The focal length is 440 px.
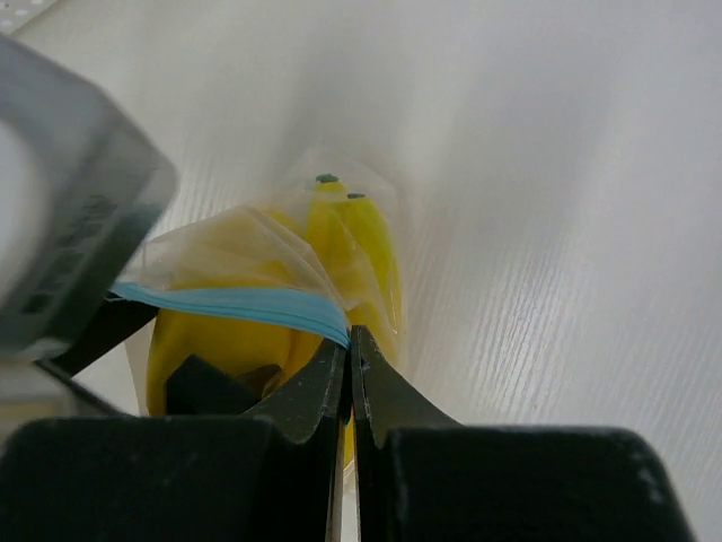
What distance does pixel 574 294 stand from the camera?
0.237m

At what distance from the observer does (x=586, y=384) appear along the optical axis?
0.789 feet

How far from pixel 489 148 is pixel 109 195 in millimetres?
206

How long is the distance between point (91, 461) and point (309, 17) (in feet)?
0.856

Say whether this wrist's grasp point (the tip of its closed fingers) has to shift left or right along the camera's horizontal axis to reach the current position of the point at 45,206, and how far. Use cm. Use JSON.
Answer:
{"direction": "left", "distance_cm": 4.0}

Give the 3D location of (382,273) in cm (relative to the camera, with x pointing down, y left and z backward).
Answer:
(-0.1, -1.1, -22.7)

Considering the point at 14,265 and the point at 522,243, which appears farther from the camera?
the point at 522,243

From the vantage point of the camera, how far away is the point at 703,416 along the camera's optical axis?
0.235 metres

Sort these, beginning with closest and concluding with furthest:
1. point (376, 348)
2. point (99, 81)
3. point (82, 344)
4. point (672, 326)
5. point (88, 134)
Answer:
point (88, 134), point (376, 348), point (82, 344), point (672, 326), point (99, 81)

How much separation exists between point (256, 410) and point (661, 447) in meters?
0.252

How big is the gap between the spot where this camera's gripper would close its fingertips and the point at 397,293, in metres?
0.092

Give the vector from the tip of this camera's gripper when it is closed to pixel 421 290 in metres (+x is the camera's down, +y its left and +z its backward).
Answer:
(-0.011, -0.037, -0.098)

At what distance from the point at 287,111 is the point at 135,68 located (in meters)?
0.095

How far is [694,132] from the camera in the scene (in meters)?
0.223

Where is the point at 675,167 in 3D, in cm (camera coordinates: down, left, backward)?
(-5.5, -16.2, -22.6)

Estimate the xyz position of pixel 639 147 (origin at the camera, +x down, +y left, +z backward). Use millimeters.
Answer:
(-66, -144, -227)

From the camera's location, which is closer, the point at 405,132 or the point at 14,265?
the point at 14,265

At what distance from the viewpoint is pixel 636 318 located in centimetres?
23.4

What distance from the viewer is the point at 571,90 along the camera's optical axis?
0.750 feet

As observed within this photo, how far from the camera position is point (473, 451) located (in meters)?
0.033

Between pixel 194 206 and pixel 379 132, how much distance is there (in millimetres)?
115

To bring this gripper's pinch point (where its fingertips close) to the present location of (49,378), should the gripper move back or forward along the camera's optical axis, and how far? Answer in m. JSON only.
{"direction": "back", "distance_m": 0.061}

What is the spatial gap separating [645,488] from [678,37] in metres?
0.271

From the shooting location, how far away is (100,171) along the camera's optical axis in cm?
6.6

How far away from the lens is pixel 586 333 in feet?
0.781

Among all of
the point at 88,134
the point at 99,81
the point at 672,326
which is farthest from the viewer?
the point at 99,81

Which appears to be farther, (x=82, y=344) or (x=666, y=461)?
(x=666, y=461)
